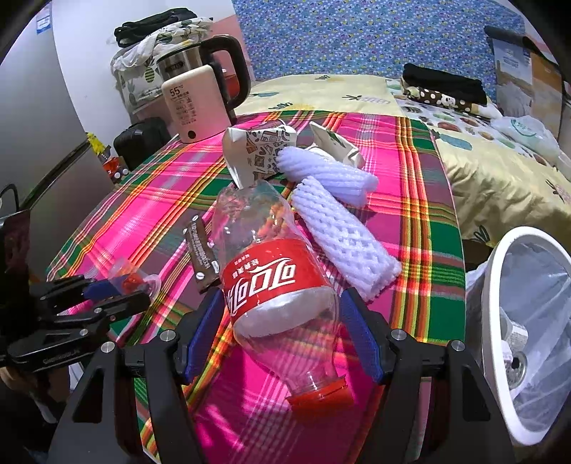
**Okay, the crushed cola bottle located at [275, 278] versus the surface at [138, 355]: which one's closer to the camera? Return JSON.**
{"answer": "surface at [138, 355]"}

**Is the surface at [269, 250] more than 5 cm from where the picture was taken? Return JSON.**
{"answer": true}

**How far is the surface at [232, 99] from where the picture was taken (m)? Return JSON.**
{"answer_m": 0.402}

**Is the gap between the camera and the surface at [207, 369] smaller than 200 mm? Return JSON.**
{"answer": true}

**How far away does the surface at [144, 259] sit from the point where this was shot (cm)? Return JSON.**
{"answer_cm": 21.0}

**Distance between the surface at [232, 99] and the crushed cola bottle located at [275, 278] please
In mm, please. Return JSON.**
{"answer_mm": 449}

